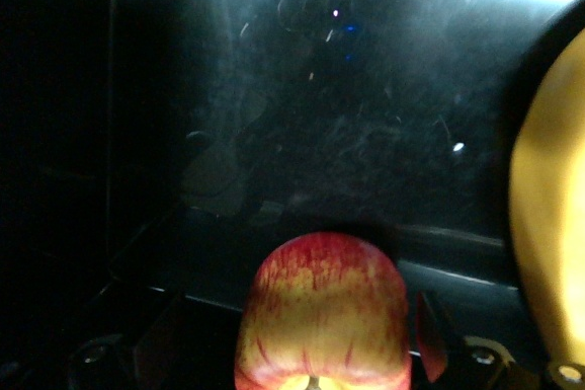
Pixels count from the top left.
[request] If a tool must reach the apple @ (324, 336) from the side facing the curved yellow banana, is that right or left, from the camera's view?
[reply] right
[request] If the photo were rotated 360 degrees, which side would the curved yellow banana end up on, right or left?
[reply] right
